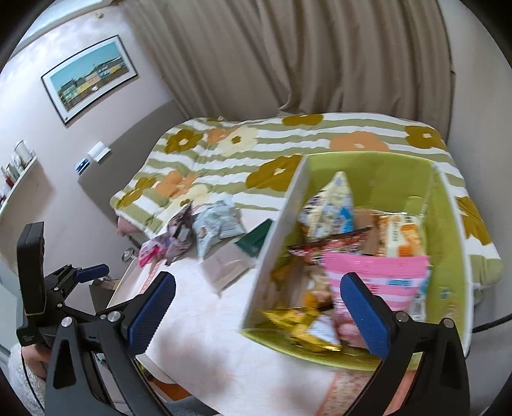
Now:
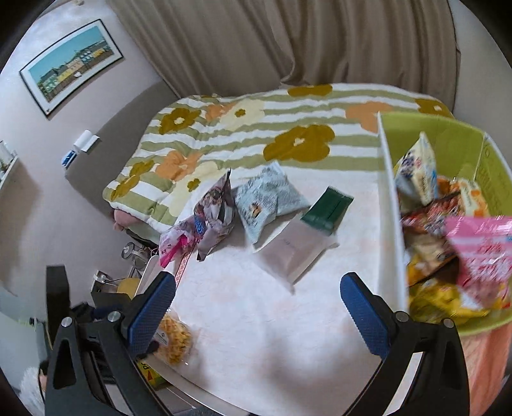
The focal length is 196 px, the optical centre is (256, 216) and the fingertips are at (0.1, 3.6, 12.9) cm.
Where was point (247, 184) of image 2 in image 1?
[204, 212]
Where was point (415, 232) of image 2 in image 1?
[307, 262]
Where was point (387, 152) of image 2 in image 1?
[289, 192]
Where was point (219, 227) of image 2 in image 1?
[176, 242]
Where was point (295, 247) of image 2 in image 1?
[223, 263]
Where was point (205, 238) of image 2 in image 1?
[169, 249]
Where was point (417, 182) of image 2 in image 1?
[312, 219]
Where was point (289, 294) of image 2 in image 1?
[217, 298]
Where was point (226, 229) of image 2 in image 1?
[183, 244]
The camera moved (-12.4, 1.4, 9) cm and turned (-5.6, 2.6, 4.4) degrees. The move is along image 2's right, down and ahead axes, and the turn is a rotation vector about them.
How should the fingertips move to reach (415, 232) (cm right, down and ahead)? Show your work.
Same point in image 1: (307, 262)
Lens distortion: too large to triangulate
Estimated depth ≈ 17.7 cm
Right of the camera ≈ 19.0 cm
Down from the camera ≈ 1.9 cm
From the fingertips = (right, down, depth) - fingertips = (19.0, 1.9, 17.7) - (0.1, 3.6, 12.9) = (18.9, -1.7, 4.8) cm
Between the fingers? no
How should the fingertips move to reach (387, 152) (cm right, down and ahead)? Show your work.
Same point in image 1: (289, 192)
Lens distortion: too large to triangulate
Estimated depth ≈ 18.7 cm
Right of the camera ≈ 15.6 cm
Down from the camera ≈ -7.7 cm
From the fingertips = (right, down, depth) - fingertips = (15.6, -7.7, 18.7) - (0.1, 3.6, 12.9) = (15.5, -11.3, 5.8) cm
Between the fingers? no
